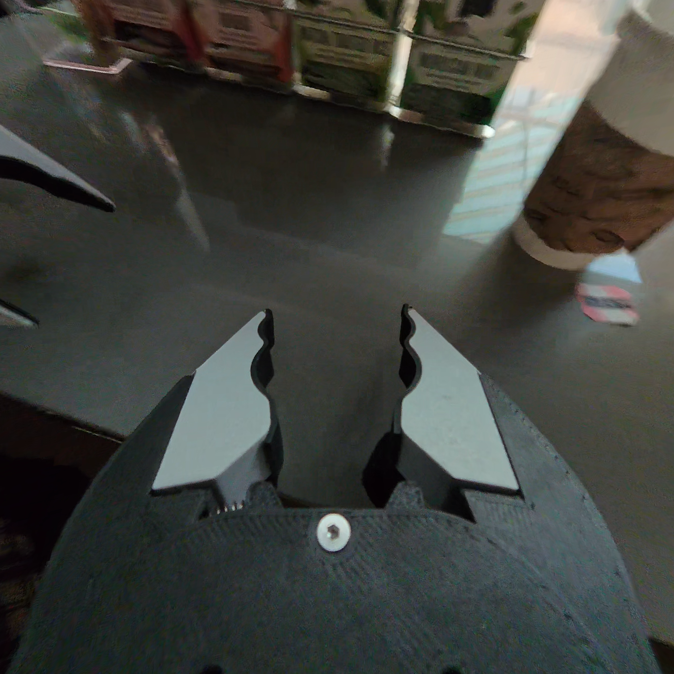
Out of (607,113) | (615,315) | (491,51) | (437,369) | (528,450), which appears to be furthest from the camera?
(491,51)

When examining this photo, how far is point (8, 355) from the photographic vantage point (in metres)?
0.157

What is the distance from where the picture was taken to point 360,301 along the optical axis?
181 millimetres

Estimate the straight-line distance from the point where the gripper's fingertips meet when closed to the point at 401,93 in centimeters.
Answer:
22.4

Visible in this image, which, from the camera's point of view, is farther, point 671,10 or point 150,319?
point 150,319

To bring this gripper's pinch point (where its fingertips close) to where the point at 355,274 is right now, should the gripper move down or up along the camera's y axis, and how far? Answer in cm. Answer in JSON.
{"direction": "up", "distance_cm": 2.7}

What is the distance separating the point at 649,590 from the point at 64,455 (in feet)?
1.532

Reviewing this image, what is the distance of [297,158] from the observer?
24.1 cm

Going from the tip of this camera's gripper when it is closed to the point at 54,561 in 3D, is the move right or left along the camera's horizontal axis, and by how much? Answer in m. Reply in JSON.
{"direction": "left", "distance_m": 0.049}

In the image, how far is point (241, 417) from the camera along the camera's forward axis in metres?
0.075

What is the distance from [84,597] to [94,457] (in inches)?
13.86

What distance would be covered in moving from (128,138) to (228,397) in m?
0.290

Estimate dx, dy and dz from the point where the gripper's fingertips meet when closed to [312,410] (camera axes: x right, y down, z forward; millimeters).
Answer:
(-14, 54, -2)

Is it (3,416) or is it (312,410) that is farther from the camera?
(3,416)

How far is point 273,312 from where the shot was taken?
0.576 feet

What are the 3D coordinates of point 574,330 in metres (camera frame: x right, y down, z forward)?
(0.149, -0.004, 0.177)

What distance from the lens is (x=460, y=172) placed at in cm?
24.0

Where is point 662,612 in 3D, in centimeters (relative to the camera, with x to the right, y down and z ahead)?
(13.5, 11.5, 11.8)

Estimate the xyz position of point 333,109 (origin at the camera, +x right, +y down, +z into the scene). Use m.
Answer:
(-0.004, -0.221, 0.274)

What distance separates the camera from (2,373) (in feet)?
0.499

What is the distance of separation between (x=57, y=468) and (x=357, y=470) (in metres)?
0.355

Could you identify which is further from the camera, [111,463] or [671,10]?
[671,10]

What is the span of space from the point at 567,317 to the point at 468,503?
178 millimetres

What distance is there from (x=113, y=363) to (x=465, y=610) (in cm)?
18.6

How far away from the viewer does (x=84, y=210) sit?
206 mm

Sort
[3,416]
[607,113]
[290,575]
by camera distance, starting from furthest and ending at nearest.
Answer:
1. [3,416]
2. [607,113]
3. [290,575]

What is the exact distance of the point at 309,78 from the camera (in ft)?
0.846
